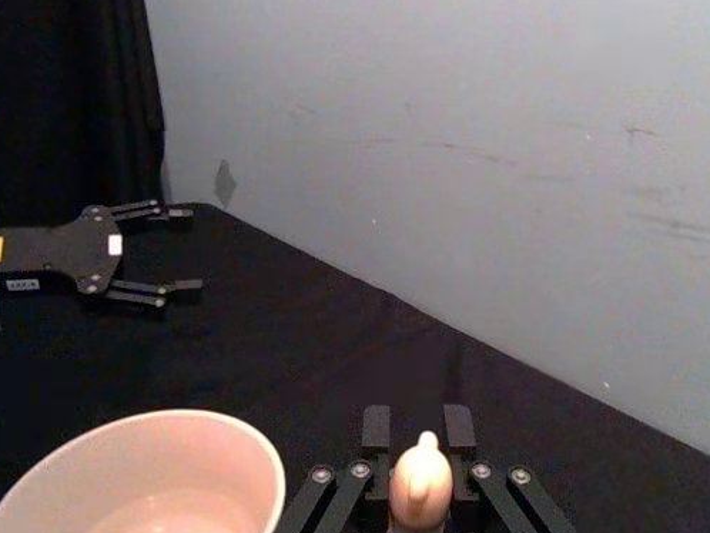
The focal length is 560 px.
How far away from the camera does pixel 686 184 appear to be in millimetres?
361

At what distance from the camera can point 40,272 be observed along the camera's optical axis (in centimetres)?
37.2

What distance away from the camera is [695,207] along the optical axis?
36.1 cm

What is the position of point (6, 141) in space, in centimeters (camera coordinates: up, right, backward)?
(19.8, -55.0, -91.1)

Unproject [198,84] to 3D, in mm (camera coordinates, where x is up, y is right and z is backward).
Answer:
(276, -235, -853)

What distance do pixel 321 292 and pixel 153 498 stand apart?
324 millimetres

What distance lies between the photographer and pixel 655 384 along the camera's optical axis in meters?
0.42

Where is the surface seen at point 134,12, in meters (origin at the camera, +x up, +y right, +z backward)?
(0.413, -0.356, -0.911)

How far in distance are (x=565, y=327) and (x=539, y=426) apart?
0.303ft

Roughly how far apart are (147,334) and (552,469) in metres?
0.39

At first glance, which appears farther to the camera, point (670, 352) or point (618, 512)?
point (670, 352)

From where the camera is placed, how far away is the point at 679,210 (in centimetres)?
37.0

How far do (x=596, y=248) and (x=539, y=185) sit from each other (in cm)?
6.8

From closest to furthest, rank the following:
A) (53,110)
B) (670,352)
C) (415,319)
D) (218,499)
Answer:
(218,499) < (670,352) < (415,319) < (53,110)

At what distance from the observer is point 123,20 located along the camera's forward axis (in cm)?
90.6

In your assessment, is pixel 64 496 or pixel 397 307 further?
pixel 397 307

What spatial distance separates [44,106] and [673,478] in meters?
0.99

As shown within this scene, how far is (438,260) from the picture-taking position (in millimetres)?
562

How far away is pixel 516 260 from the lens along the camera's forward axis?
0.49m

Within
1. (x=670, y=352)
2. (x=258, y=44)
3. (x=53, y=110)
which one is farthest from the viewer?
(x=53, y=110)

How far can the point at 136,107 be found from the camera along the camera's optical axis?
95.4cm

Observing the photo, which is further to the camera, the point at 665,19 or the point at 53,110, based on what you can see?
the point at 53,110

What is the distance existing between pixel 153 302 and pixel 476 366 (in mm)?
274
